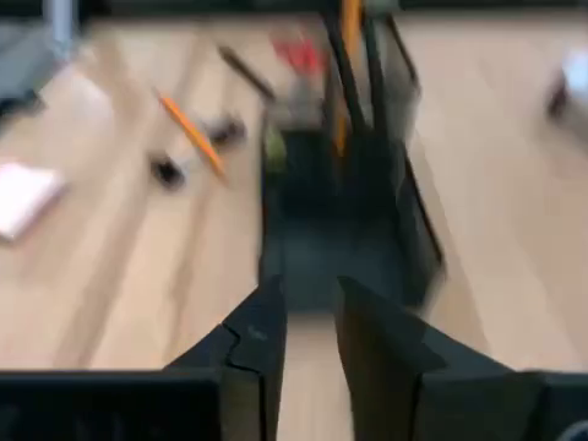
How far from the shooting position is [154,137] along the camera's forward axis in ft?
1.23

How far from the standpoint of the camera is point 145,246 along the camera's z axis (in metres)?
0.28

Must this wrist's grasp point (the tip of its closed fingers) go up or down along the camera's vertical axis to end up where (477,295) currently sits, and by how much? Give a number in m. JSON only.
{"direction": "down", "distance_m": 0.030}

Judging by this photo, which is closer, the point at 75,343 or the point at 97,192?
the point at 75,343

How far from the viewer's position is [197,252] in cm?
28.2

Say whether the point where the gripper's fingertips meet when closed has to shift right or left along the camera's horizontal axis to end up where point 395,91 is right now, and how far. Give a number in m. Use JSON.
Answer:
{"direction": "right", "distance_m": 0.061}

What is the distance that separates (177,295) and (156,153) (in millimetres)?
160

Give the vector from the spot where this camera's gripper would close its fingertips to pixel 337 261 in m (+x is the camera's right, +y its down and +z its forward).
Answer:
(0.026, 0.010, 0.167)

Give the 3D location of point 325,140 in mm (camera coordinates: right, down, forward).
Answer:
(27, -71, 354)

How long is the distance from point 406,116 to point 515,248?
124 mm

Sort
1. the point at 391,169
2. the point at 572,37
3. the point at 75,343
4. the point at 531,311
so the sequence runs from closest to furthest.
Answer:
the point at 75,343
the point at 531,311
the point at 391,169
the point at 572,37

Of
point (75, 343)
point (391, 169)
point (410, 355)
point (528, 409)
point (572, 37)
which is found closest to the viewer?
point (528, 409)

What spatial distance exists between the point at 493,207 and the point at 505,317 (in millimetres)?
99

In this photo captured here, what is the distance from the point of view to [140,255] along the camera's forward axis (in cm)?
27.9

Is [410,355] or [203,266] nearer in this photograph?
[410,355]

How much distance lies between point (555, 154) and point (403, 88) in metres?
0.20

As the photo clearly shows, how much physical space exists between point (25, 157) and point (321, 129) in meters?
0.28

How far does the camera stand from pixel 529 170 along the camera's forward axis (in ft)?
1.15

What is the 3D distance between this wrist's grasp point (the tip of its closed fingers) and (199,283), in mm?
171

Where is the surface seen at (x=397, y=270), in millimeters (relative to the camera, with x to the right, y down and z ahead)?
(70, 34, 272)

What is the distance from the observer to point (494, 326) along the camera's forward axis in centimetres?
24.8

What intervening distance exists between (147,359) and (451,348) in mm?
207

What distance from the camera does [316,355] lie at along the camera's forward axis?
232 millimetres

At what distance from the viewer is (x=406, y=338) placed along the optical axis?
67mm

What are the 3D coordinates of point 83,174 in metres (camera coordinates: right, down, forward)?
(-0.187, -0.041, 0.338)

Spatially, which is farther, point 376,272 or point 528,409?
point 376,272

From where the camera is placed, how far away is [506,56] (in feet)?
1.62
